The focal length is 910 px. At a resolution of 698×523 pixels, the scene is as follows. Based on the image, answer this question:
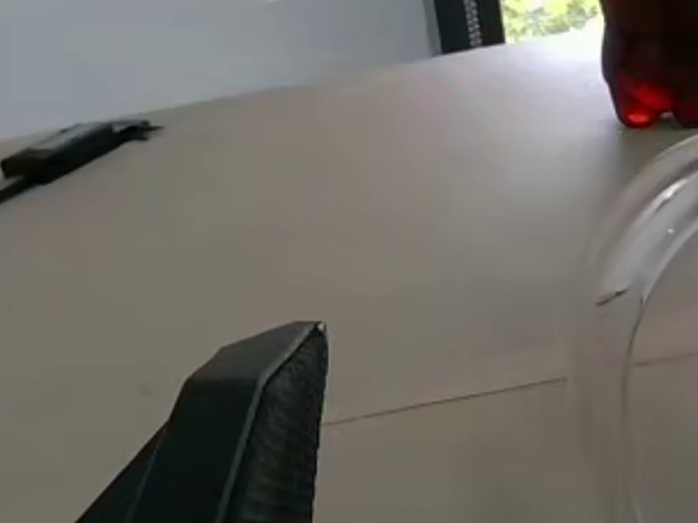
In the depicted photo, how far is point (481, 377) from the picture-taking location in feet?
0.72

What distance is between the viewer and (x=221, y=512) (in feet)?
0.21

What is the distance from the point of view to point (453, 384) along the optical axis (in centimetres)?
22.0

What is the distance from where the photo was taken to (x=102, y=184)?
1.521ft

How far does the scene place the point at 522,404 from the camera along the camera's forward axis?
0.20 meters

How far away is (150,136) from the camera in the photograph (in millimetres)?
548

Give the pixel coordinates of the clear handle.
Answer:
(611, 336)

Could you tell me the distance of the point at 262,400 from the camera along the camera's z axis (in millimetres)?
77

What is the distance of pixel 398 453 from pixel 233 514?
137mm

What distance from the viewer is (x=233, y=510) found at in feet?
0.22

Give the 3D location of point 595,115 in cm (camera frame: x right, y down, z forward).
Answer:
(11.3, -6.7, 40.6)

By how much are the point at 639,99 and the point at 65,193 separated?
0.28m

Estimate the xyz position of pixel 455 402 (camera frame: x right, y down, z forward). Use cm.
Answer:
(2.6, 3.4, 21.2)

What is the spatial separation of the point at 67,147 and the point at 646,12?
1.007 feet

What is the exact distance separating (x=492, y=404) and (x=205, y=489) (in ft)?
0.48
